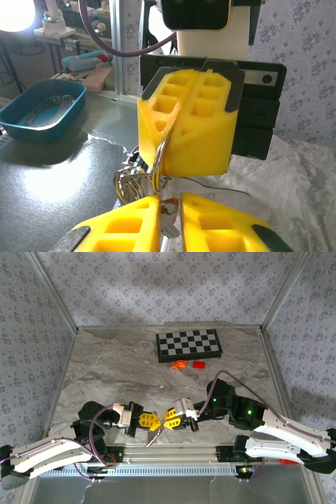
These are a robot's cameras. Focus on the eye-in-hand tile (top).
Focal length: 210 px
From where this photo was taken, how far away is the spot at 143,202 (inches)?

3 inches

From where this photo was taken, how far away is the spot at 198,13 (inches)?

5 inches

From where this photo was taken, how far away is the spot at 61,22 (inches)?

43 inches

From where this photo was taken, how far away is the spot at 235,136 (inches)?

6 inches

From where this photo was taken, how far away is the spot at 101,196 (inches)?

18 inches

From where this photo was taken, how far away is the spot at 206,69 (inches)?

5 inches

